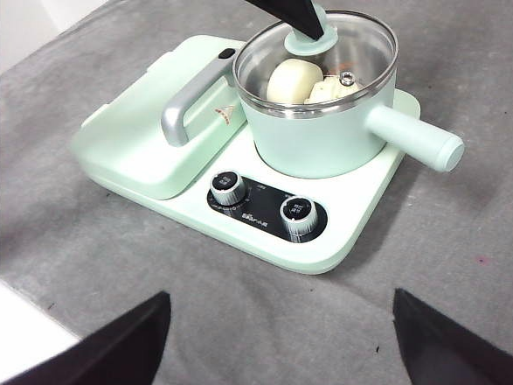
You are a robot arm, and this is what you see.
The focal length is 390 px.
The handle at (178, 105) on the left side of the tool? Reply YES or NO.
YES
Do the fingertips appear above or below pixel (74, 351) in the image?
above
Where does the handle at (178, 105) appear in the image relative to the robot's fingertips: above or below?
above
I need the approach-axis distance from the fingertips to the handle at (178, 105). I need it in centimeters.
31.3 centimeters
